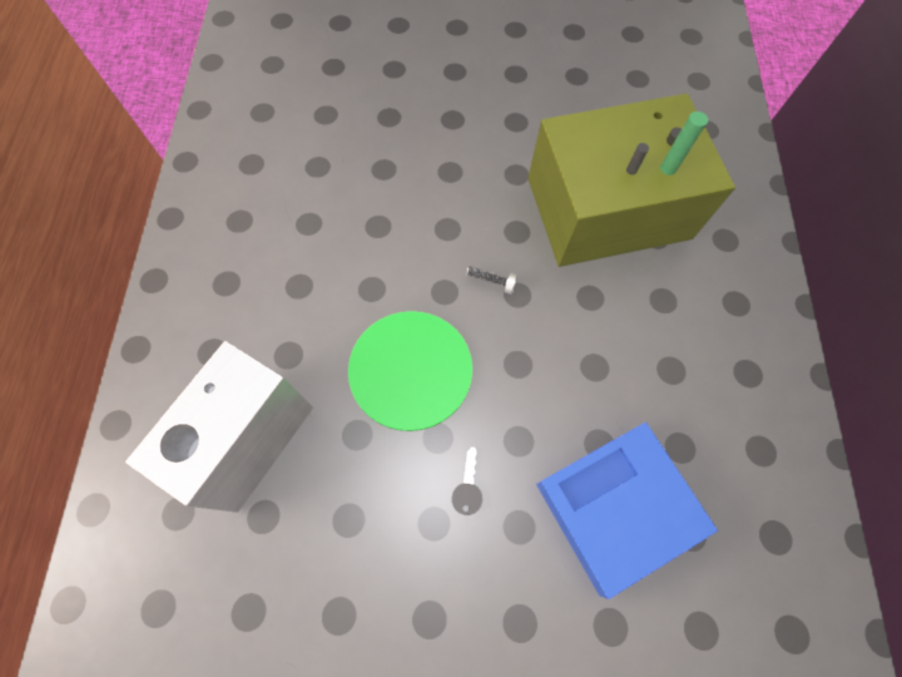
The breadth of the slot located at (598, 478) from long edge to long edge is 0.019 m.
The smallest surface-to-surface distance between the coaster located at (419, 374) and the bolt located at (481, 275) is 0.040 m.
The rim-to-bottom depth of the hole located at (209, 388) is 0.007 m.
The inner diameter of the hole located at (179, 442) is 0.022 m.
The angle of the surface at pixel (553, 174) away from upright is 0 degrees.
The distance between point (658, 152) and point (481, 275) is 0.151 m.
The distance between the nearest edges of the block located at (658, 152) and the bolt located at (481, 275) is 0.036 m.
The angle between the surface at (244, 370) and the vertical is 90 degrees.
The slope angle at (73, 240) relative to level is 90 degrees.
